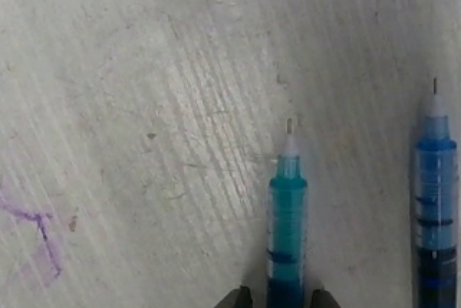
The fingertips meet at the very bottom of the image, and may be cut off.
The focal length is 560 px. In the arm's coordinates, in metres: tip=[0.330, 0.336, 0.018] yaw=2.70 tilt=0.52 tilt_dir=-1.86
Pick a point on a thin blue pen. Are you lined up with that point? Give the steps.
Thin blue pen: at (289, 184)
Where the gripper would land: (279, 302)
Offset right in the picture ≈ 0.003 m
Offset up in the picture ≈ 0.033 m
Picture right, in the arm's axes = (cos(yaw), sin(yaw)) = (cos(2.70), sin(2.70)) = (-0.904, 0.427)
Picture up, in the arm's axes = (-sin(yaw), cos(yaw)) = (-0.427, -0.904)
Move = offset right · picture right + offset up · picture up = 0.003 · (-0.904, 0.427) + 0.033 · (-0.427, -0.904) = (-0.017, -0.029) m
Goal = tip + move = (0.330, 0.336) + (-0.017, -0.029) = (0.313, 0.307) m
Length of the move = √((-0.017)² + (-0.029)²) = 0.034 m
Lined up (within 0.02 m)? 0.034 ≥ 0.02, so no
